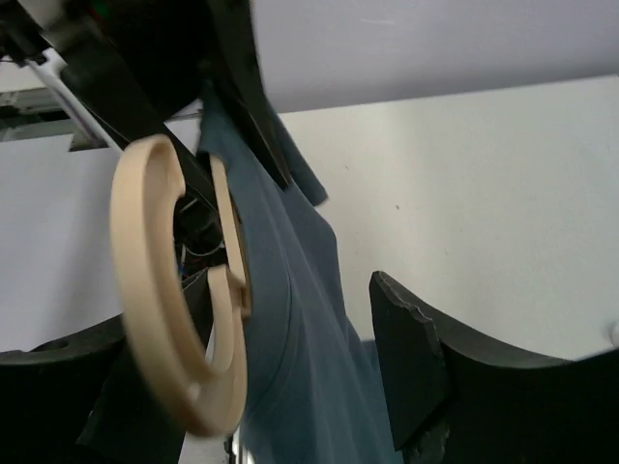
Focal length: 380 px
**Question:** Nearer to camera: the point at [457, 314], or the point at [241, 128]? Answer in JSON.
**Answer:** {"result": "point at [241, 128]"}

**Question:** Estimate the camera's range to the point at [215, 149]. Give it in metres. Answer in JSON.
**Answer:** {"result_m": 0.205}

**Question:** 0.3 meters — is the point at [473, 246] closer than that to the camera? Answer in JSON.
**Answer:** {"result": false}

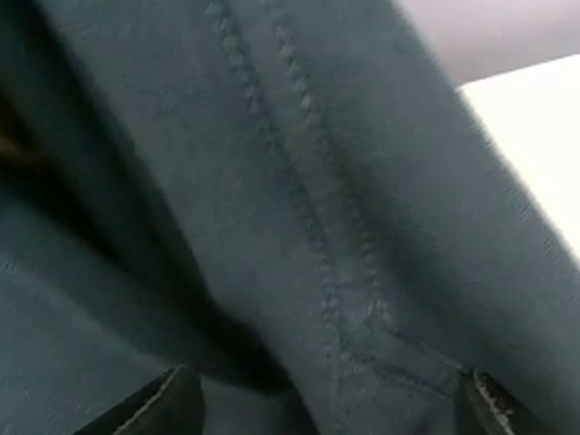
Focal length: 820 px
**Question:** Estimate the camera's range to the point at [49, 134]. Give it in metres. Answer in JSON.
**Answer:** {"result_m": 0.154}

**Question:** 0.3 meters — is the point at [336, 421] closer than that to the camera? Answer in JSON.
**Answer:** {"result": true}

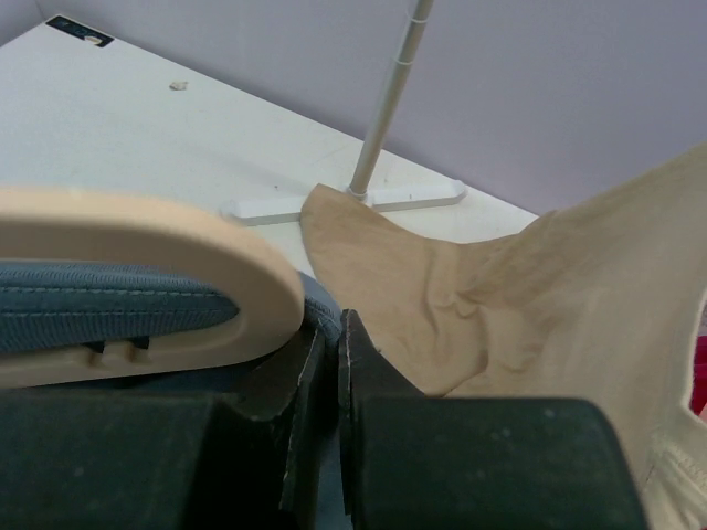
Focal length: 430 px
**Question:** Estimate the camera's range to the point at [7, 337]. Give it in metres. Answer in JSON.
**Answer:** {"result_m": 0.109}

**Question:** 1.2 meters — is the point at [95, 116] closer than that to the camera? Answer in JSON.
**Answer:** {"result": true}

